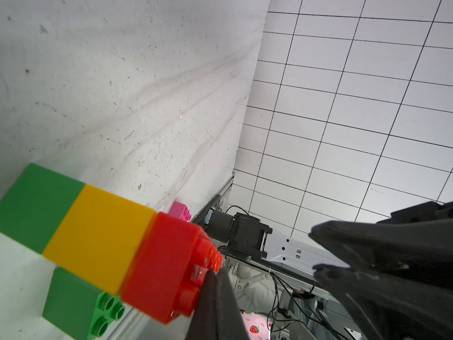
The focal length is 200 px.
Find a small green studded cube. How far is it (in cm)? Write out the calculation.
Position in the image: (82, 310)
Endpoints: (48, 293), (109, 324)
Apparent size = sqrt((109 - 48)^2 + (324 - 293)^2) = 68 px
Actual size ≈ 4.5 cm
Depth = focal length * actual size / apparent size = 200 * 4.5 / 68 = 13.2 cm
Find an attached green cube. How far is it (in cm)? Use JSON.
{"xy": [28, 215], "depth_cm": 8.8}
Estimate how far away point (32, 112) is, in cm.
9.5
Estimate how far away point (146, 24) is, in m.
0.151
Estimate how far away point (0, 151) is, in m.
0.088
